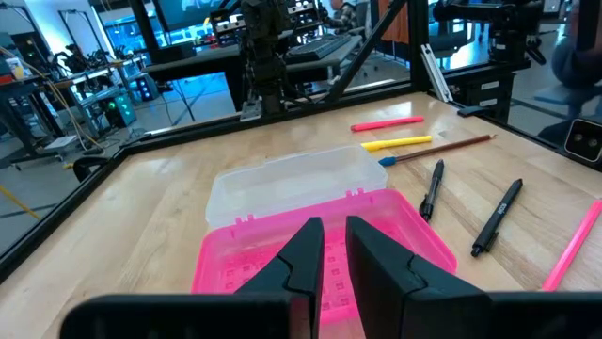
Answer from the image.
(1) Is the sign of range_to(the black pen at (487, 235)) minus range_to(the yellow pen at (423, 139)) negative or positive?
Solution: negative
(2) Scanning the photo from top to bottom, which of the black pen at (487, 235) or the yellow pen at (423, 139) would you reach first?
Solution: the yellow pen
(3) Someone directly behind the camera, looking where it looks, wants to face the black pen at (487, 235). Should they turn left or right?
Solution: right
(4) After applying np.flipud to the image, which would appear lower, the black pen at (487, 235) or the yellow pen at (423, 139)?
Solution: the yellow pen
